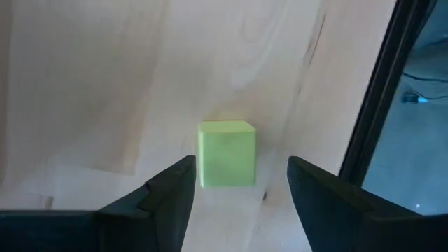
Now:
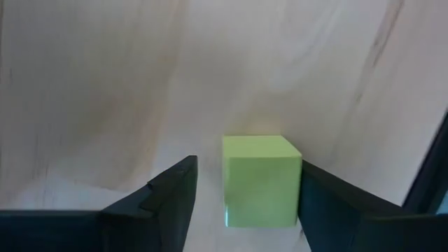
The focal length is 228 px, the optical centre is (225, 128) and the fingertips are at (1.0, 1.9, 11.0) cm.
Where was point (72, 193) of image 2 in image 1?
[70, 177]
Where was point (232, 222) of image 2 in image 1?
[207, 184]
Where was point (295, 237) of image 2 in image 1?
[257, 196]
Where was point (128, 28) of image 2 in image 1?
[117, 39]
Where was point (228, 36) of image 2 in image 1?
[197, 46]
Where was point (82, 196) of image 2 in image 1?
[80, 179]
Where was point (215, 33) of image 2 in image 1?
[187, 43]
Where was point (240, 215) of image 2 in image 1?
[213, 178]
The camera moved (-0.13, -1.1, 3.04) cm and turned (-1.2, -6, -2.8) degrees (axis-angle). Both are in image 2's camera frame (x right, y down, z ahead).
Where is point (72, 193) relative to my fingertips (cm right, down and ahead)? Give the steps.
Same point in image 1: (70, 177)
Lens distortion: small
Without the rotation = (70, 177) rotated by (1.2, 6, 2.8) degrees = (101, 163)
Shift in y = 163 - 193 = -30 px
Pixels from centre = 163 - 128 = 35 px
Depth = (focal length * move down - pixels from centre * move ahead) / shift = (228 * (-1.1) - 35 * 3.04) / (-30) = (-250.8 - 106.4) / (-30) = -357.2 / (-30) = 11.9 cm
Right of the camera ~ -8.1 cm
Down from the camera ~ 3.5 cm
Offset = (right, down, depth) - fingertips = (-8.1, 3.5, 11.9) - (1.0, 1.9, 11.0) = (-9.1, 1.6, 0.9) cm
If I closed now, would that point be between the fingertips? no
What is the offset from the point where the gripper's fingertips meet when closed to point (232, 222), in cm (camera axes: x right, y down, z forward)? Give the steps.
Same point in image 1: (207, 184)
Lens distortion: small
Without the rotation = (207, 184) rotated by (1.2, 6, 2.8) degrees = (228, 178)
Shift in y = 178 - 222 = -44 px
Pixels from centre = 178 - 128 = 50 px
Depth = (focal length * move down - pixels from centre * move ahead) / shift = (228 * (-1.1) - 50 * 3.04) / (-44) = (-250.8 - 152) / (-44) = -402.8 / (-44) = 9.2 cm
Right of the camera = (x - centre x) * depth / focal length = (232 - 225) * 9.2 / 228 = 0.3 cm
Down from the camera = (y - centre y) * depth / focal length = (222 - 128) * 9.2 / 228 = 3.8 cm
Offset = (right, down, depth) - fingertips = (0.3, 3.8, 9.2) - (1.0, 1.9, 11.0) = (-0.7, 1.9, -1.8) cm
If I closed now, would that point be between the fingertips? maybe
